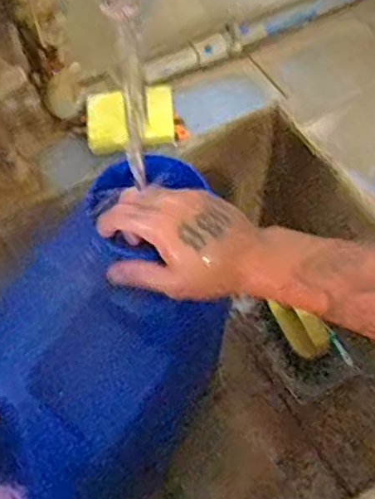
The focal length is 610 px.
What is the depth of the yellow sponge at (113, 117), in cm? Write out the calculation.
Endpoints: (86, 125), (175, 113)
Actual size ≈ 10.8 cm
Size in pixels = √((175 − 86)² + (125 − 113)²) = 90 px
Depth = focal length × actual size ÷ size in pixels = 610 × 10.8 ÷ 90 = 73.2 cm
